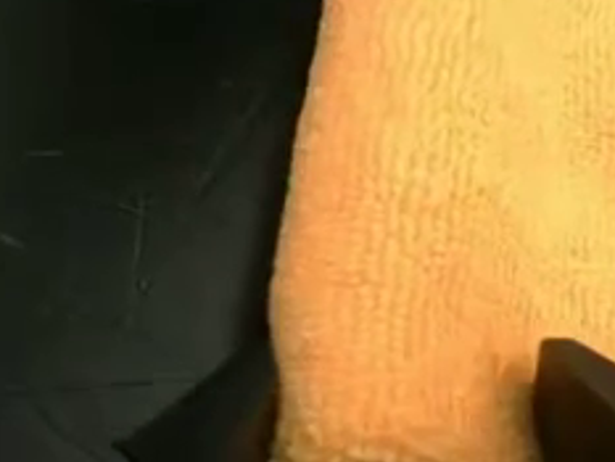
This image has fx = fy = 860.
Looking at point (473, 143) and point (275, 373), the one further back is point (473, 143).
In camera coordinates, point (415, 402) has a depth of 99mm.
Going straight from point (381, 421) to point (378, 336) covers 10mm.
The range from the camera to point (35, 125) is 120mm.
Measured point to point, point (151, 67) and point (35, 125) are 20mm apart.
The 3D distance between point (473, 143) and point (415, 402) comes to 40mm.
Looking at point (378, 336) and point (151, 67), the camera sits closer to point (378, 336).
